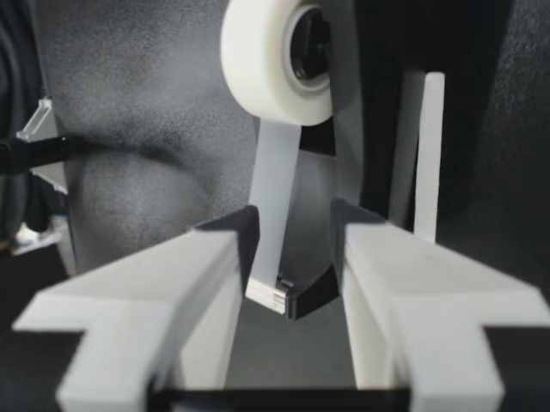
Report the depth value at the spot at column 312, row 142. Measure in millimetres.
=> 191
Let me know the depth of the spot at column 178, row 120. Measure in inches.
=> 11.9
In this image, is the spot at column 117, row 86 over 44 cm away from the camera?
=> no
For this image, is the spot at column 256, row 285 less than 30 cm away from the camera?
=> yes
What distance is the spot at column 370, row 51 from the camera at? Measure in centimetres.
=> 16.7
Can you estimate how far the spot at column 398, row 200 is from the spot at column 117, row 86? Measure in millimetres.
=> 209
